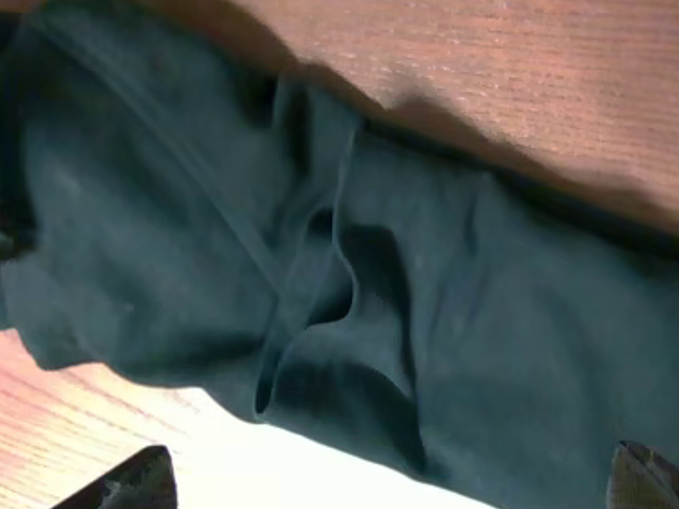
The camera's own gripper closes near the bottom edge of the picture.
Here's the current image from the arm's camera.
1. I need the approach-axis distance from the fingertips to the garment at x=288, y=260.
0.167 meters
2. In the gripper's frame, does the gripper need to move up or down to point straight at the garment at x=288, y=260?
down
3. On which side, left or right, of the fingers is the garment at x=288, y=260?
left
